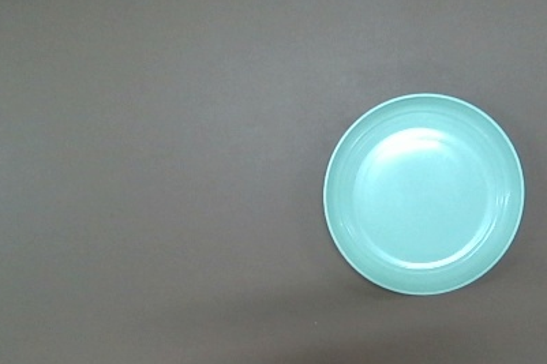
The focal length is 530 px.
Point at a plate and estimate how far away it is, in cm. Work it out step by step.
Pixel: (423, 180)
Opposite edges: (323, 194), (524, 194)
Size in the image = 524 - 323 = 201 px
Physical size ~ 19.7 cm
Depth = focal length * physical size / size in the image = 530 * 19.7 / 201 = 51.9 cm
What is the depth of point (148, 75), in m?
0.53
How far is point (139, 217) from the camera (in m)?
0.55
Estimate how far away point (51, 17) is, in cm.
52.4
